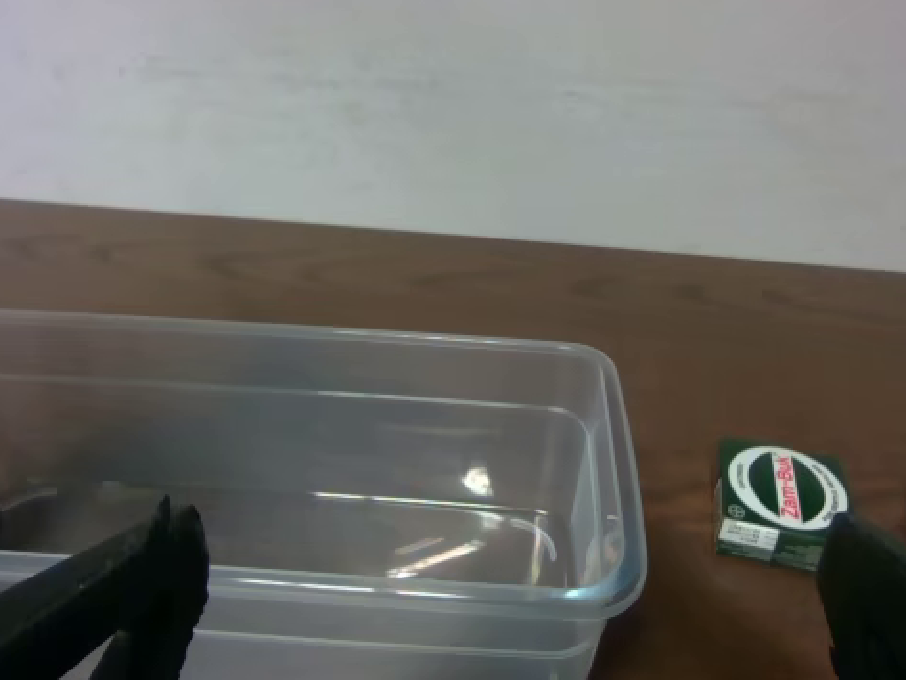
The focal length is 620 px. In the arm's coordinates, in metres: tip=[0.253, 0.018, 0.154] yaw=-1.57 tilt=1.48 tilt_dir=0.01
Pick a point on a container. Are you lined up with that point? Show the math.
Container: at (399, 466)
Spot straight below the gripper: below the image
Gap right in the image ≈ -0.059 m
Gap up in the image ≈ 0.168 m
Image right, in the arm's axes = (cos(yaw), sin(yaw)) = (cos(-1.57), sin(-1.57)) = (0.001, -1.000)
Image up, in the arm's axes = (-sin(yaw), cos(yaw)) = (1.000, 0.001)
Move = gap right · image right + gap up · image up = -0.059 · (0.001, -1.000) + 0.168 · (1.000, 0.001) = (0.168, 0.059) m
Goal = tip + move = (0.253, 0.018) + (0.168, 0.059) = (0.421, 0.077) m
Length of the move = √(0.168² + 0.059²) = 0.178 m
Lined up (within 0.02 m)? 0.178 ≥ 0.02, so no
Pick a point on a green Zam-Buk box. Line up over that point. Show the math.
Green Zam-Buk box: at (782, 491)
Spot straight below the gripper: below the image
Gap right in the image ≈ 0.128 m
Gap up in the image ≈ 0.160 m
Image right, in the arm's axes = (cos(yaw), sin(yaw)) = (cos(-1.57), sin(-1.57)) = (0.001, -1.000)
Image up, in the arm's axes = (-sin(yaw), cos(yaw)) = (1.000, 0.001)
Move = gap right · image right + gap up · image up = 0.128 · (0.001, -1.000) + 0.160 · (1.000, 0.001) = (0.160, -0.128) m
Goal = tip + move = (0.253, 0.018) + (0.160, -0.128) = (0.413, -0.110) m
Length of the move = √(0.160² + (-0.128)²) = 0.205 m
Lined up to begin with (within 0.02 m)? 0.205 ≥ 0.02, so no
